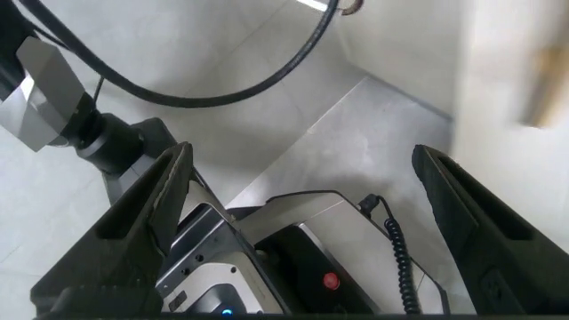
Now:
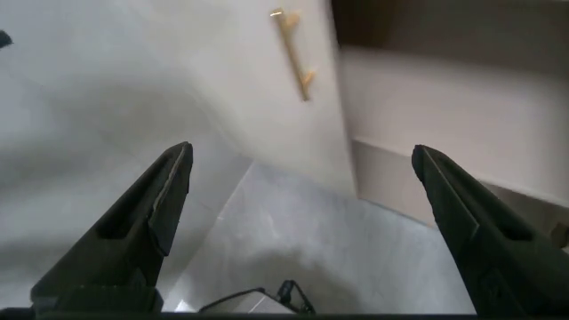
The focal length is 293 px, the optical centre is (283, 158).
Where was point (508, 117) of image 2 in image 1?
out of view
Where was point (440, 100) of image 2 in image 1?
out of view
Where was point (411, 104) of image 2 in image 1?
out of view
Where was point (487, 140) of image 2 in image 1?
out of view
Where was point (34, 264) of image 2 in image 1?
[137, 103]
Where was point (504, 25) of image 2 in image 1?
out of view
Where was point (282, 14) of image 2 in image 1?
out of view
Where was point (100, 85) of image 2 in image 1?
out of view
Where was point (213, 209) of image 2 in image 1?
[306, 116]
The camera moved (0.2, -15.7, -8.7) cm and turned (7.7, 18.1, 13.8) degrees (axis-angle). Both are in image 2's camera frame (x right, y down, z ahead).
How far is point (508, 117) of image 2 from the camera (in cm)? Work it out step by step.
Match in image 1: out of view, so can't triangulate
Estimated depth ~ 51.1 cm
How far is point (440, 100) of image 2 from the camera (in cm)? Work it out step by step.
Match in image 1: out of view, so can't triangulate
Estimated depth ~ 56.9 cm
